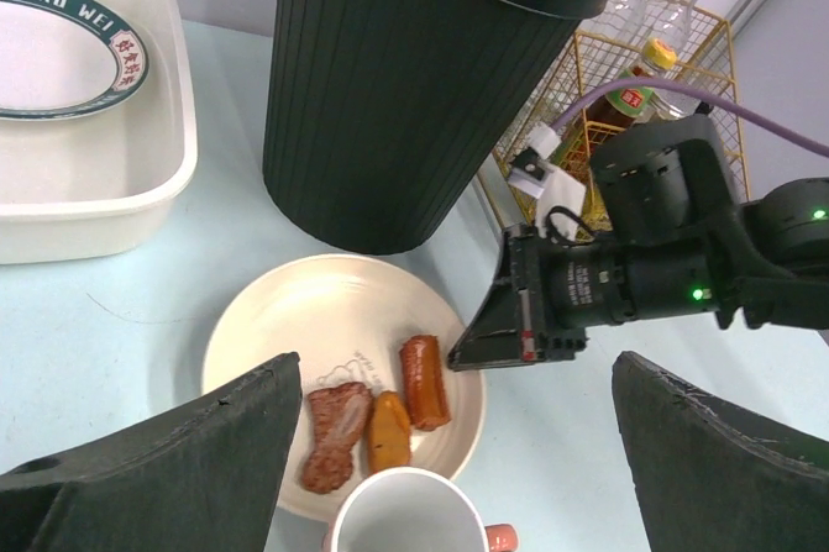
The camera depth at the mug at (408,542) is 31 cm.
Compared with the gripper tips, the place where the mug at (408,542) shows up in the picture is lower.
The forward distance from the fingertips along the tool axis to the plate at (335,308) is 18 cm.
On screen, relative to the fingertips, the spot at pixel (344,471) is lower.
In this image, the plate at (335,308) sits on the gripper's left.
